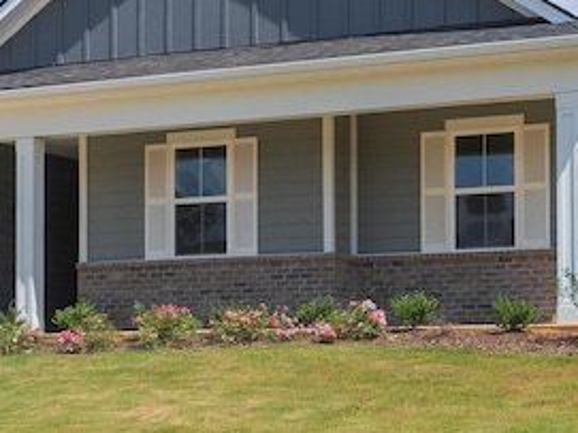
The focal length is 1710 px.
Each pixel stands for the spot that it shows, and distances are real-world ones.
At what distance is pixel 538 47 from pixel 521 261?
3.08m

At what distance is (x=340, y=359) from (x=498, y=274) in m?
3.95

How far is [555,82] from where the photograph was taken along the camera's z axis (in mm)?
18531

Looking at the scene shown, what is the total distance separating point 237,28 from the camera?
21802 millimetres

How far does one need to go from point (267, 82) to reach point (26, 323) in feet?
13.7

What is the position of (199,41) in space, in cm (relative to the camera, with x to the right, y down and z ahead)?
(-115, -225, 2195)

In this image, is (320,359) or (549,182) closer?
(320,359)

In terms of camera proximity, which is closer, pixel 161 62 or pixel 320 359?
pixel 320 359

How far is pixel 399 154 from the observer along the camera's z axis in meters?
21.3

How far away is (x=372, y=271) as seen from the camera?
21163 mm

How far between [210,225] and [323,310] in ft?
8.97

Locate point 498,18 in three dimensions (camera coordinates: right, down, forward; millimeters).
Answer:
(2476, -2350, 20285)

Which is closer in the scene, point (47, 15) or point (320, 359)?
point (320, 359)

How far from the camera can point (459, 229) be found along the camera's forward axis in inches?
821

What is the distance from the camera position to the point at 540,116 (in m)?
20.6

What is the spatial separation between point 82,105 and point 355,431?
8.46 metres

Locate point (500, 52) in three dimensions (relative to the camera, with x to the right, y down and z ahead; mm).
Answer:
(2288, -1780, 18568)

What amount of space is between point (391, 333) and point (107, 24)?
20.7 ft

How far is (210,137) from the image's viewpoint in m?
22.0

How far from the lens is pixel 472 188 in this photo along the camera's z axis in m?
20.8

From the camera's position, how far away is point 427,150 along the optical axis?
2110 centimetres
